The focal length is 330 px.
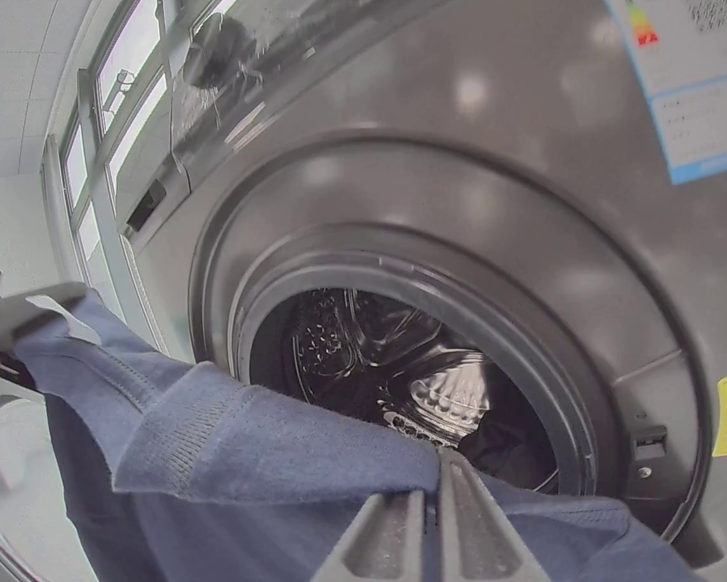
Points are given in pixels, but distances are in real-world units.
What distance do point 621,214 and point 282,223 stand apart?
202 mm

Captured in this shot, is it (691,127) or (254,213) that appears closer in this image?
(691,127)

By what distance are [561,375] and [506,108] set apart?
0.134 m

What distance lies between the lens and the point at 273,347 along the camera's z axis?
329 mm

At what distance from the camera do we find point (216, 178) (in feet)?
0.793

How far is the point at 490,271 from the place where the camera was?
157mm

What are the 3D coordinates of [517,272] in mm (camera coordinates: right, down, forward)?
(74, -9, 148)

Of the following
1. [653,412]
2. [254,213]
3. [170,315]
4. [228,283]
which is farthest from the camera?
[170,315]

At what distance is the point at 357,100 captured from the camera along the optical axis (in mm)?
158

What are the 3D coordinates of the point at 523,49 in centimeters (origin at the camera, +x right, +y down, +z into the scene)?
(6.4, -10.3, 10.8)

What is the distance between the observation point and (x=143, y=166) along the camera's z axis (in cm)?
30.4

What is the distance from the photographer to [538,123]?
0.116 m

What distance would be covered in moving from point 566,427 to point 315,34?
10.24 inches

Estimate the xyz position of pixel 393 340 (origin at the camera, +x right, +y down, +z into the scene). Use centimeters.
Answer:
(5.2, 8.7, 57.7)

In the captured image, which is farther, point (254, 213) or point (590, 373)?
point (254, 213)

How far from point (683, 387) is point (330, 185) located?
0.221 meters

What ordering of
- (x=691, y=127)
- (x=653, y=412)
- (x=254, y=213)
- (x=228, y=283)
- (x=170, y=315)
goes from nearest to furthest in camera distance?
1. (x=691, y=127)
2. (x=653, y=412)
3. (x=254, y=213)
4. (x=228, y=283)
5. (x=170, y=315)

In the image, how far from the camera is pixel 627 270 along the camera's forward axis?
11.4cm

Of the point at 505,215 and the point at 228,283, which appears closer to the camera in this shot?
the point at 505,215

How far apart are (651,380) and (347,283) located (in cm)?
17.7

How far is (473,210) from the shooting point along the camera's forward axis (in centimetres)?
14.9

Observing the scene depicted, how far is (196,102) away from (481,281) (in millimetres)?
247

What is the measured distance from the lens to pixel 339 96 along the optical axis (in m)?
0.163
